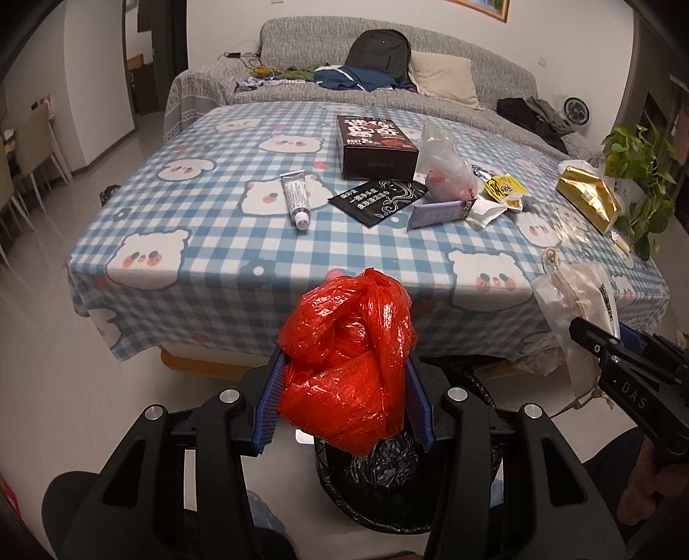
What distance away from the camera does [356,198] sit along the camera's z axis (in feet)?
0.911

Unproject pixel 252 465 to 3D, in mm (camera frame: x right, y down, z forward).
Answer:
(-200, 405, 463)

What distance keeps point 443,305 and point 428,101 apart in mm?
1216

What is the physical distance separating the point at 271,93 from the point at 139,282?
1.042 metres

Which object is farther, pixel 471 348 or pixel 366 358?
pixel 471 348

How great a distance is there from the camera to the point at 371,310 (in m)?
0.105

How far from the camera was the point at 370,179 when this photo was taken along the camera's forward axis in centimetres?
31.0

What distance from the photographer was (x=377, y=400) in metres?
0.088

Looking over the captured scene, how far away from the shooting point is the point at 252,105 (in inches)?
21.85

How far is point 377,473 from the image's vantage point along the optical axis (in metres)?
0.464

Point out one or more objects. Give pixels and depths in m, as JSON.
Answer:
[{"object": "red plastic bag", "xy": [349, 366], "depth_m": 0.094}, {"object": "black liner", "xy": [375, 483], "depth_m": 0.450}, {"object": "checked bear tablecloth", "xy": [207, 241], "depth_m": 0.223}]

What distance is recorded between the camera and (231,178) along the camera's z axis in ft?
0.970

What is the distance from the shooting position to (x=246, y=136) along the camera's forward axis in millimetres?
395

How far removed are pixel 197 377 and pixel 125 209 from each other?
18.66 inches

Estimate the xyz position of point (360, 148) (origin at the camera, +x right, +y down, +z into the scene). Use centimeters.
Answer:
(2.1, -15.3, 27.5)

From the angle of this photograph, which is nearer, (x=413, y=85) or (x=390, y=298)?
(x=390, y=298)

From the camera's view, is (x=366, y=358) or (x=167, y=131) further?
(x=167, y=131)

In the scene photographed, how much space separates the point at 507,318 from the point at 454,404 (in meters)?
0.245
